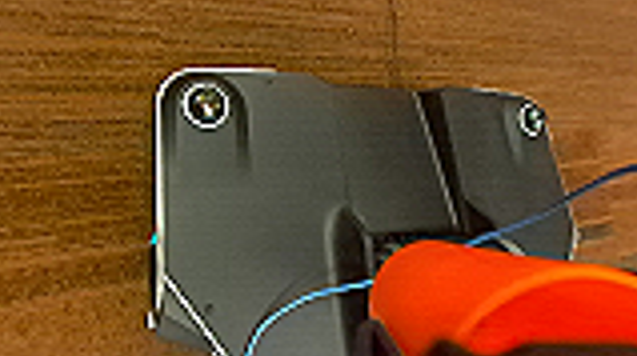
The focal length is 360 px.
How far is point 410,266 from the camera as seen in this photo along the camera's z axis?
0.170m

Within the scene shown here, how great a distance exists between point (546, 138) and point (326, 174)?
17.66 inches

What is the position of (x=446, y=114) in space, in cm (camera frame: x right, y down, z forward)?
(20.6, -10.3, 58.0)

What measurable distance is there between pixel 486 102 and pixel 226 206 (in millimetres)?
469

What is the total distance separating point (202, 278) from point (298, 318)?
0.114 m

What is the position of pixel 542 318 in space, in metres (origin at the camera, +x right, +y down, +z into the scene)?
(0.098, 0.061, 0.156)

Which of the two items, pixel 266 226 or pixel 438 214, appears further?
pixel 438 214

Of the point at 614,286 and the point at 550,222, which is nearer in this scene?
the point at 614,286

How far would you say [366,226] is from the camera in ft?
1.646

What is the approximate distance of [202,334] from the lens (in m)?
0.384

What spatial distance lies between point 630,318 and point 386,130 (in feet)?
1.541

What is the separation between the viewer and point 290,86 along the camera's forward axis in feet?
1.615

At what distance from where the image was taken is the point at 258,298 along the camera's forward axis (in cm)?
39.9

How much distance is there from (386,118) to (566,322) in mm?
470

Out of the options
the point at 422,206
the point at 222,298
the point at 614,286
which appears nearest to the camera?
the point at 614,286

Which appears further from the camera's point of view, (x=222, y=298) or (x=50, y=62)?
(x=50, y=62)

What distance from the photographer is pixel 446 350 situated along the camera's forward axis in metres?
0.103

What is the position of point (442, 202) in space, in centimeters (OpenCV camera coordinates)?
(19.4, 3.8, 56.4)

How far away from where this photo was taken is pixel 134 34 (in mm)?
571

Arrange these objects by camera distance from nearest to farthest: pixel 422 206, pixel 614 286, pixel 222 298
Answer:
pixel 614 286 → pixel 222 298 → pixel 422 206

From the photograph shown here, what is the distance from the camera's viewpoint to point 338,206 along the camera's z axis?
458mm

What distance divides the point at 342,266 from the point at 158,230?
210mm

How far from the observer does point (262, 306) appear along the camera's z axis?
0.398 meters
